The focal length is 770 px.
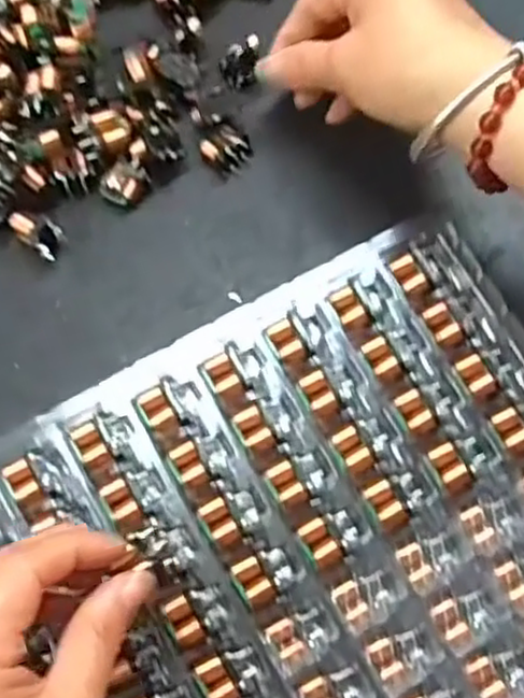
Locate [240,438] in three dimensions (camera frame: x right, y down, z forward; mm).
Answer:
(-9, 39, 331)

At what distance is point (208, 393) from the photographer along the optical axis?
13.28 inches

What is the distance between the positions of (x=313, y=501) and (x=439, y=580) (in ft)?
0.21

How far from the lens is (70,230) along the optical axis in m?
0.39

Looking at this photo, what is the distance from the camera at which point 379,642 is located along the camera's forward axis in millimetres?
308

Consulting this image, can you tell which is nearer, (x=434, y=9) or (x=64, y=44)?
(x=434, y=9)

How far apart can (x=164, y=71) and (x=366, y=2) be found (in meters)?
0.11

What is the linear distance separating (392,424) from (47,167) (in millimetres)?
208

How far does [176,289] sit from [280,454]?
107 millimetres

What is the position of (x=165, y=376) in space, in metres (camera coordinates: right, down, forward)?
(-0.041, 0.013, 0.335)

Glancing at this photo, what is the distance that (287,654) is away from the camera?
307mm

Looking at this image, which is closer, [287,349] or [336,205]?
[287,349]

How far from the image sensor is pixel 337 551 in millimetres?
311

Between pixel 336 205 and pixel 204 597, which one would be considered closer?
pixel 204 597

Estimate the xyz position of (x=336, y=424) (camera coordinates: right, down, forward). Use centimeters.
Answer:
(3.2, 3.3, 33.2)

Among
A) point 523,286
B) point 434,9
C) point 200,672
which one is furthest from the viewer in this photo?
point 523,286

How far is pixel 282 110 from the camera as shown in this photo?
41.5 centimetres

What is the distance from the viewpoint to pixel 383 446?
32.7 cm

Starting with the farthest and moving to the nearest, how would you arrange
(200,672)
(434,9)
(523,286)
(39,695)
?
1. (523,286)
2. (434,9)
3. (200,672)
4. (39,695)

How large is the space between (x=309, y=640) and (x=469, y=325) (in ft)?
0.51

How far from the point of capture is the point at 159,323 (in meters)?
0.38

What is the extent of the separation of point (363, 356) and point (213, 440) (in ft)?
0.25

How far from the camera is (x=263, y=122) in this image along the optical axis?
0.41 m
